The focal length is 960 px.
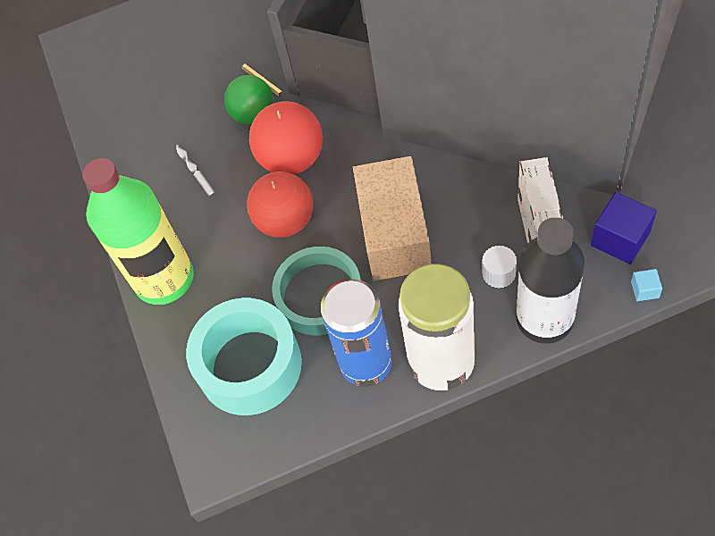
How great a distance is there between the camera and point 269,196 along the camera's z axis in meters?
0.996

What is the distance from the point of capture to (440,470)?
164.2 cm

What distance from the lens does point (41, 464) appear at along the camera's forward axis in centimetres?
173.2

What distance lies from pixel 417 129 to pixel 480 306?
0.218 metres

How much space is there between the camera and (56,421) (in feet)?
5.809

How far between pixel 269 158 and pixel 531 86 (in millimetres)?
292

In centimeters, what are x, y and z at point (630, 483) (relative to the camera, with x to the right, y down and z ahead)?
(45.5, 36.0, 159.3)

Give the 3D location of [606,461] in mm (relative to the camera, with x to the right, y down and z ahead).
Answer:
(421, 327, 1616)

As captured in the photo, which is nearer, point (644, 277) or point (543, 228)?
point (543, 228)

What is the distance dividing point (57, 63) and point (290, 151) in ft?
1.253

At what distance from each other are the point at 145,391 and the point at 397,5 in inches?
42.94

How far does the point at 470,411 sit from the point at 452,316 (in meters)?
0.909

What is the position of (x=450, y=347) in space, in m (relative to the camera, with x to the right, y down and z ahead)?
(0.082, 0.070, 0.847)

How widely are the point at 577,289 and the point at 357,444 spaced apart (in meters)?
0.257

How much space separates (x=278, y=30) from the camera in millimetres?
1030

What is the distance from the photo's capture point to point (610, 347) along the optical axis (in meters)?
1.714

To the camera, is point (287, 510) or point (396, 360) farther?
point (287, 510)

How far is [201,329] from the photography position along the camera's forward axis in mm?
948

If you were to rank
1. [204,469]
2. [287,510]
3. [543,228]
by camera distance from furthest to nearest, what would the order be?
[287,510], [204,469], [543,228]

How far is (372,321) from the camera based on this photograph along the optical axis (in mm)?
838

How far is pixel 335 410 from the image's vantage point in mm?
941

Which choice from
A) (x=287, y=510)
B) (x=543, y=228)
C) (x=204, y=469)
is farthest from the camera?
(x=287, y=510)
